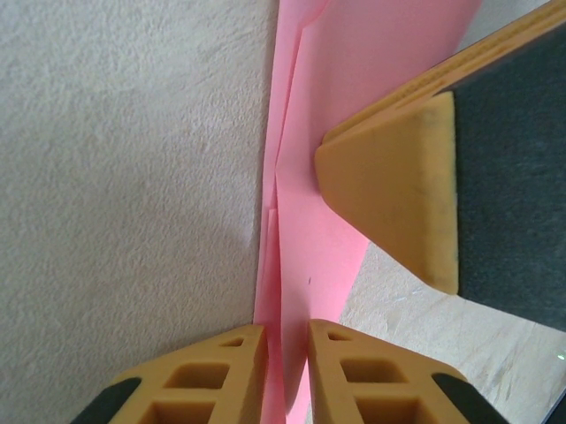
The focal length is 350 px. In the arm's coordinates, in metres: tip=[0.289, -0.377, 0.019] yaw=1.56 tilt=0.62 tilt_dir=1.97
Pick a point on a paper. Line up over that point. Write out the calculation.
Paper: pixel (345, 53)
Going straight down, the gripper lands at: (282, 335)
Error right in the picture: about 0.019 m
Error up in the picture: about 0.073 m
Picture right, in the arm's axes = (cos(yaw), sin(yaw)) = (cos(1.56), sin(1.56)) = (0.011, 1.000)
Picture up, in the arm's axes = (-sin(yaw), cos(yaw)) = (-1.000, 0.011)
Move = error right * picture right + error up * picture up = 0.019 * (0.011, 1.000) + 0.073 * (-1.000, 0.011) = (-0.073, 0.020) m
Goal = tip + move = (0.289, -0.377) + (-0.073, 0.020) = (0.216, -0.357) m
Length of the move = sqrt((-0.073)^2 + 0.020^2) = 0.076 m
Lined up already (within 0.02 m)? 0.076 >= 0.02, so no
